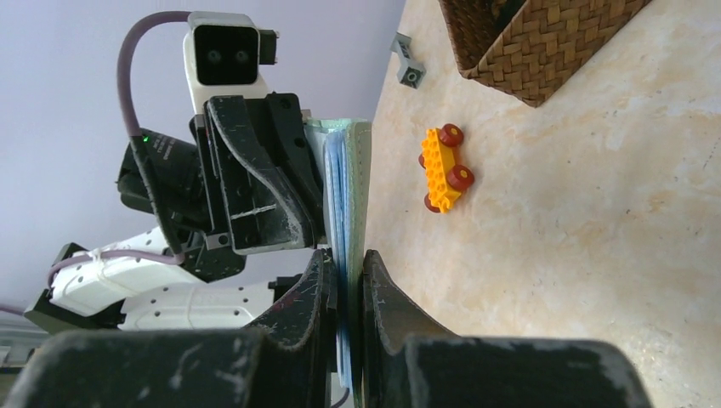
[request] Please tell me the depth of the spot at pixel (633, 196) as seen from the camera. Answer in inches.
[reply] 9
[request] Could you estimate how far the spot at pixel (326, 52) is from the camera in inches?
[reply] 30
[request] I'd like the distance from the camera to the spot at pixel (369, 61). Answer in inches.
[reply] 31
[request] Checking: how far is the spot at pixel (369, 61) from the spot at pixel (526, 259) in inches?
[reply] 24
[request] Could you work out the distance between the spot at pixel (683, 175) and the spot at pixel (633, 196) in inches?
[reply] 1
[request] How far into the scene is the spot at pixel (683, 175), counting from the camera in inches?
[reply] 8
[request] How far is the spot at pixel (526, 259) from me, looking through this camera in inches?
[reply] 12
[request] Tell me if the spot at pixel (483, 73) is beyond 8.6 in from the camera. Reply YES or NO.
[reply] YES.
